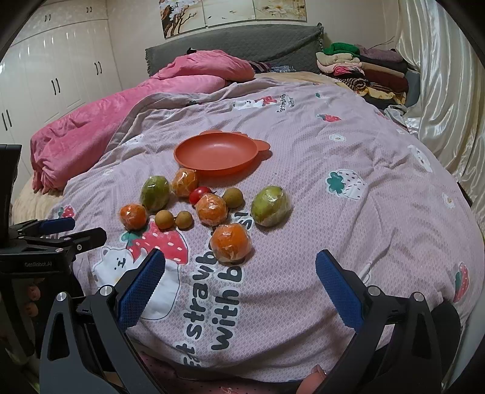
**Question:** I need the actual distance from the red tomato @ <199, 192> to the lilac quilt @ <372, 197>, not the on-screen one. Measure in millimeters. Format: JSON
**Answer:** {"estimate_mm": 241}

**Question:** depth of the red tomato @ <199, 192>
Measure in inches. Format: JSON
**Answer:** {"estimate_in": 9.7}

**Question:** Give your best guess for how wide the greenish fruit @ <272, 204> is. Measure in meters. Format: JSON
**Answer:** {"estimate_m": 0.047}

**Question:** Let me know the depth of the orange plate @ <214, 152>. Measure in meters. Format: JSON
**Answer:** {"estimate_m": 0.338}

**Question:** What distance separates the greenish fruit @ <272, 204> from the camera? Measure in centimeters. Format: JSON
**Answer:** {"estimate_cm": 20.2}

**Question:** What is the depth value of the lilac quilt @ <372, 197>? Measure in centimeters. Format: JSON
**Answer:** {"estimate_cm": 20.9}

